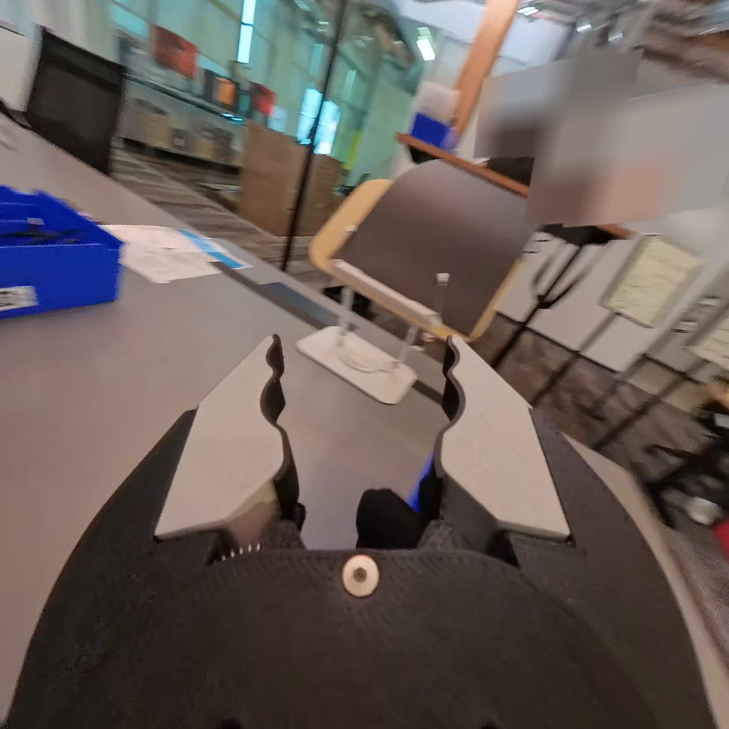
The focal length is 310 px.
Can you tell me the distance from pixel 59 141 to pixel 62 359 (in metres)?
1.528

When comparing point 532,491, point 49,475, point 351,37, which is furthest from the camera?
point 351,37

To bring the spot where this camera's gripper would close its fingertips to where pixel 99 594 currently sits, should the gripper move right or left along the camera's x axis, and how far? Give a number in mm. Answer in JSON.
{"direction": "left", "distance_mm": 44}

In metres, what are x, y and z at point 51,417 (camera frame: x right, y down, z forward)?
(-0.328, 0.056, 0.321)

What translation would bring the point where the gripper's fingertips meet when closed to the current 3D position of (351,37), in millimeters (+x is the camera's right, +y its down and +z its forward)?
(-177, -4392, 3963)

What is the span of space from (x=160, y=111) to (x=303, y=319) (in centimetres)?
545.2

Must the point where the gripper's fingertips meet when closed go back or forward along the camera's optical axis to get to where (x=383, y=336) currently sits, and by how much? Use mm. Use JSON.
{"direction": "forward", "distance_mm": 636}

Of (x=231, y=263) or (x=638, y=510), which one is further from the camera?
(x=231, y=263)

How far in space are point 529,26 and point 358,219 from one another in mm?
4072

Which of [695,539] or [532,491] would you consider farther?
[695,539]

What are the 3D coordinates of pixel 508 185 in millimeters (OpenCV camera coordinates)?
(681, -846, 1442)

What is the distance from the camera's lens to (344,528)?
0.340 m

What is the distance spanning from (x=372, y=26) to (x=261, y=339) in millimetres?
5373

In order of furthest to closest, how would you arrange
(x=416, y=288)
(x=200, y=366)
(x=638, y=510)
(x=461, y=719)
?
(x=638, y=510)
(x=416, y=288)
(x=200, y=366)
(x=461, y=719)

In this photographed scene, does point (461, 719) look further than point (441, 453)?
No

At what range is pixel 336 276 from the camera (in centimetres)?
54.2

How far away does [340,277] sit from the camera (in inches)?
21.26

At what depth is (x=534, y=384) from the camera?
283.1 cm

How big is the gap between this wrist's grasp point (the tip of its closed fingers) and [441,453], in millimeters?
87

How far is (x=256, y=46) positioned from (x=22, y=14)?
2.868 metres

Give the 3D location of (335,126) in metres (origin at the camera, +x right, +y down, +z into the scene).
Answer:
(-0.441, -3.662, 4.708)

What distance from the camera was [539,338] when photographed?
4.336m

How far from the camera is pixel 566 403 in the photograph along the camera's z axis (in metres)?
2.769

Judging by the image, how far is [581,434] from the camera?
2.362 meters

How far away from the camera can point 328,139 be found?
15.452ft

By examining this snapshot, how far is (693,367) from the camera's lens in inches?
54.21

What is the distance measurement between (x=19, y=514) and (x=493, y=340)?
3.684 meters
